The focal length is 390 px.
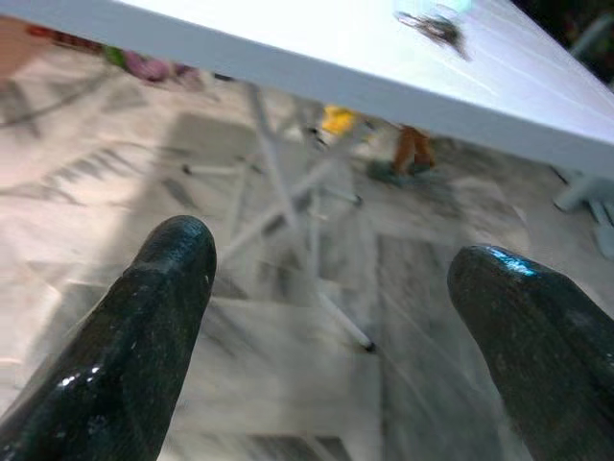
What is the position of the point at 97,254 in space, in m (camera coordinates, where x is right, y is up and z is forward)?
(-0.531, -0.051, 0.963)

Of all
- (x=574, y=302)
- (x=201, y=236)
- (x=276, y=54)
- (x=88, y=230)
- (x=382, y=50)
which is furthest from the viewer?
(x=88, y=230)

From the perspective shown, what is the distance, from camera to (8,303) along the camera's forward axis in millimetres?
841

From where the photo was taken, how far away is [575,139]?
37.7cm

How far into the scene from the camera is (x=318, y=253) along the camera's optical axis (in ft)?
3.770

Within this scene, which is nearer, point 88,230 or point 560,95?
point 560,95

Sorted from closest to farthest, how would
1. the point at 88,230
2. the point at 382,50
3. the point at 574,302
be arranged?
the point at 574,302
the point at 382,50
the point at 88,230

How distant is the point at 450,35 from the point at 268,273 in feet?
2.398

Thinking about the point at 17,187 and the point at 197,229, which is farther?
the point at 17,187

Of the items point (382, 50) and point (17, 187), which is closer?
point (382, 50)

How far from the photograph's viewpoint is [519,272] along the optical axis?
0.267ft

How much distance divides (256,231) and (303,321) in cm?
29.7

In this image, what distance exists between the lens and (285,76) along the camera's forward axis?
348mm

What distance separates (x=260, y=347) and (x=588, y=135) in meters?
0.756

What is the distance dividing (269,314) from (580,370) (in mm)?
942

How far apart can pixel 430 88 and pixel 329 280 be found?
78.6 cm

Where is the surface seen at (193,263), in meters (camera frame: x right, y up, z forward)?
(-0.026, -0.007, 0.087)

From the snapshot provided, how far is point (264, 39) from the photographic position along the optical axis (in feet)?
1.106

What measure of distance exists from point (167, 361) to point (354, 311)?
100.3 centimetres

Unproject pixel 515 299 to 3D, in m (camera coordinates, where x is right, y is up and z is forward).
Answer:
(0.041, -0.013, 0.078)

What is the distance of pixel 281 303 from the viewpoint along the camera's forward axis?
100.3cm

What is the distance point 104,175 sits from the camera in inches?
44.74

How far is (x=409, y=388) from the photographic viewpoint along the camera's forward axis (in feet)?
3.111
